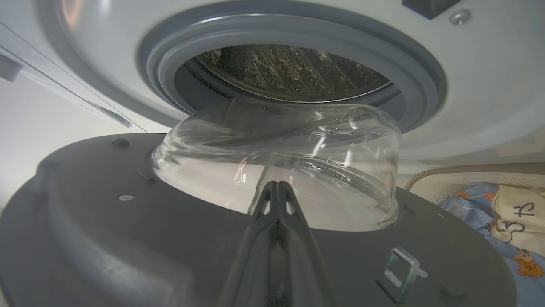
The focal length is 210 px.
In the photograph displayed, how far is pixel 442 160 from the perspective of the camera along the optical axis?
34.7cm

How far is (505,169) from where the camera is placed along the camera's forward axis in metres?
0.31

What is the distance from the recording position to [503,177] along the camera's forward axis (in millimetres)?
328

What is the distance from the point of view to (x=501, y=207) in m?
0.35

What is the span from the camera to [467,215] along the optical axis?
0.40 metres

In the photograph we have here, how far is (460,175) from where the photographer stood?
36.6 centimetres

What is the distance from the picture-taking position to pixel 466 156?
1.017ft
